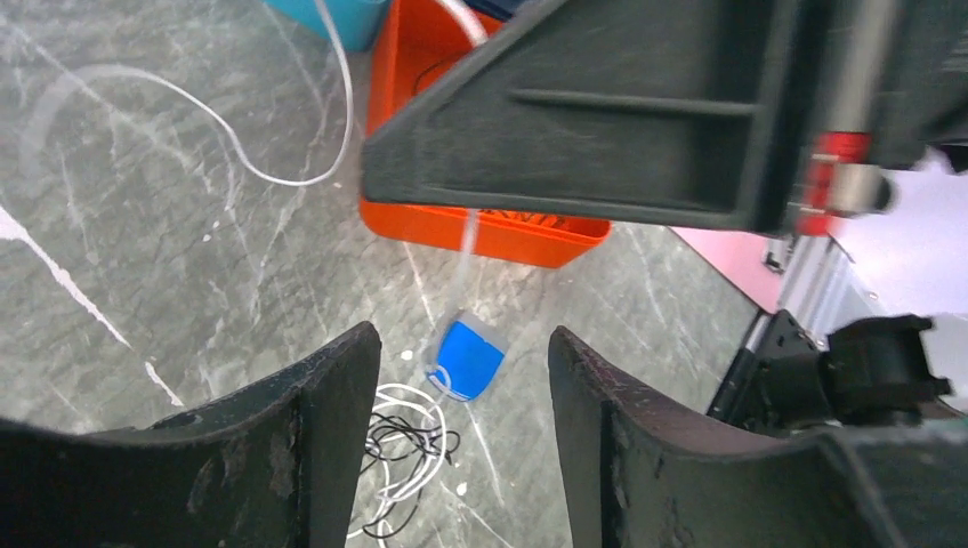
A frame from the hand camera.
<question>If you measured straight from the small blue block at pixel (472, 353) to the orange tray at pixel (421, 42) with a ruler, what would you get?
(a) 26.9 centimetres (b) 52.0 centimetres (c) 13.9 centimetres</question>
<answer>a</answer>
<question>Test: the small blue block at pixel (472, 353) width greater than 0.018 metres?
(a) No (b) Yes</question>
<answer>b</answer>
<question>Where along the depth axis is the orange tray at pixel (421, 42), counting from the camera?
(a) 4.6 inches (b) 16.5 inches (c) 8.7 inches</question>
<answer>b</answer>
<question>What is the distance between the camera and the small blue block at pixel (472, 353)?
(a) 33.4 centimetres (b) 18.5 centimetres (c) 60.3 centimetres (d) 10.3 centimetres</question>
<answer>a</answer>
